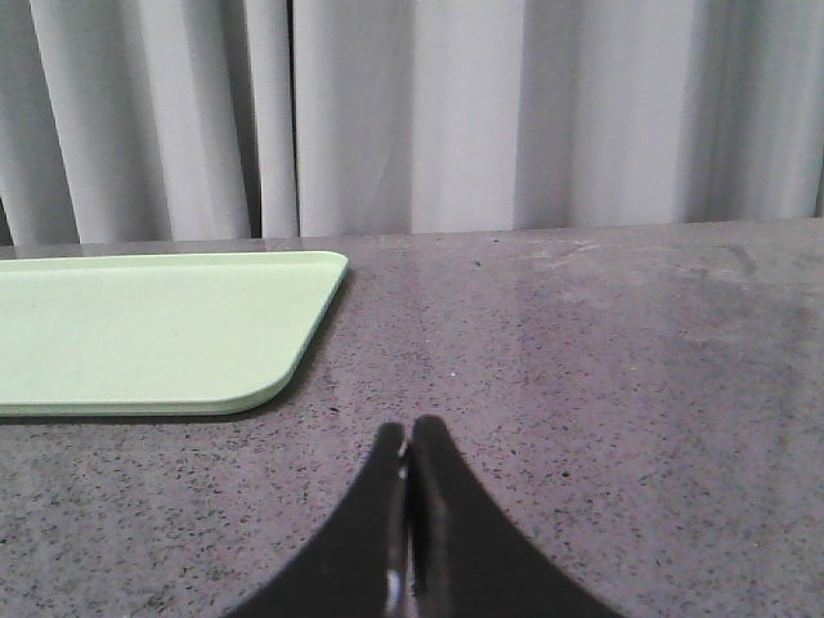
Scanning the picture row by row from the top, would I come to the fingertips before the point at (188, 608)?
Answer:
Yes.
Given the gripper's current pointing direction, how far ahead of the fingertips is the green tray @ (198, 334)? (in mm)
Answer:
About 298 millimeters.
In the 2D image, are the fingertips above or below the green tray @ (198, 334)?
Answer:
Below.
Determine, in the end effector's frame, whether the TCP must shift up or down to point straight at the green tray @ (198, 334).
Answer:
Down.
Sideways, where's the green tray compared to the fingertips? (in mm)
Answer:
148 millimeters left.
